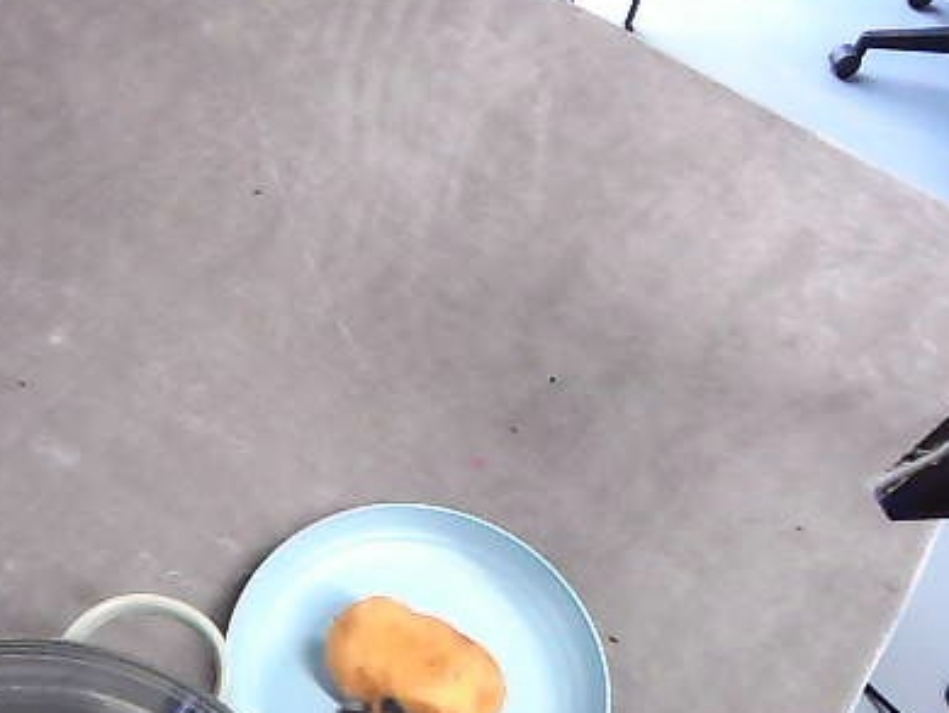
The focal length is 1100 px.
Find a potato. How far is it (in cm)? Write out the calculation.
Location: (388, 650)
Edges: (331, 627), (499, 710)
Size in the image = sqrt((499 - 331)^2 + (710 - 627)^2) = 187 px
True size: about 9.4 cm
Depth = focal length * true size / size in the image = 1100 * 9.4 / 187 = 55.3 cm
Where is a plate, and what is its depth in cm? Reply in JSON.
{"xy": [431, 558], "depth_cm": 62.5}
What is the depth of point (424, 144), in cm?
82.3
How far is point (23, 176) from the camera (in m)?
0.748
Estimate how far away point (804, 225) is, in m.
0.831
